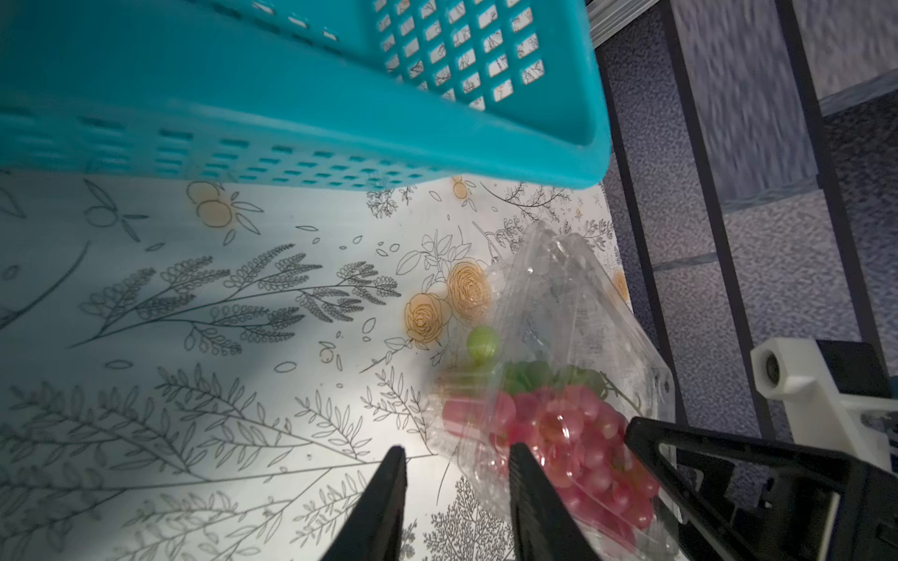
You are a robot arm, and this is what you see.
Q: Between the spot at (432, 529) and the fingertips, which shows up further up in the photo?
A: The fingertips are further up in the photo.
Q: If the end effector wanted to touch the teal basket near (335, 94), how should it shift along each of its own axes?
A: The displacement from the fingertips to the teal basket near (335, 94) in the end-effector frame is 2.2 cm left, 9.0 cm up and 0.3 cm forward.
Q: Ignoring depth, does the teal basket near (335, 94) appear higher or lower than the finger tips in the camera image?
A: In the camera image, the teal basket near (335, 94) appears higher than the finger tips.
